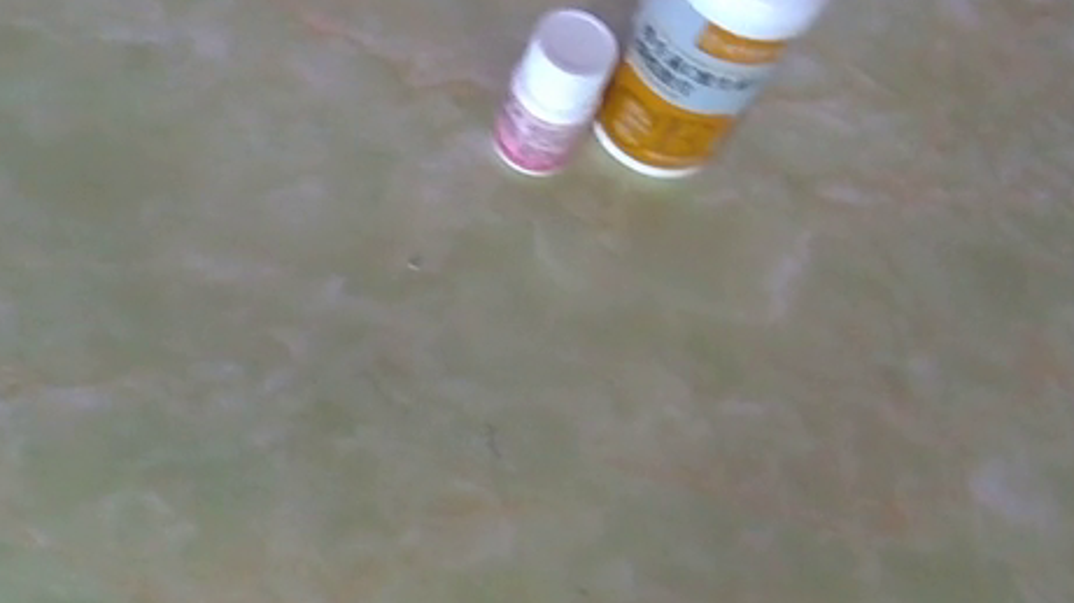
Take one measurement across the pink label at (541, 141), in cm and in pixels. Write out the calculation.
Actual size ≈ 2.5 cm
Edges: (497, 125), (569, 152)
Size in the image = √((569 - 497)² + (152 - 125)²) = 77 px
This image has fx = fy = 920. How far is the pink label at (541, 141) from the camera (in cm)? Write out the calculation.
Distance = focal length × actual size / size in the image = 920 × 2.5 / 77 = 29.9 cm
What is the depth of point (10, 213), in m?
0.268
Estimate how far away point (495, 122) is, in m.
0.318
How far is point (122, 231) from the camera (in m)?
0.273
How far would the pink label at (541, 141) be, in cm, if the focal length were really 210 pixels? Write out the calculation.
Distance = focal length × actual size / size in the image = 210 × 2.5 / 77 = 6.8 cm
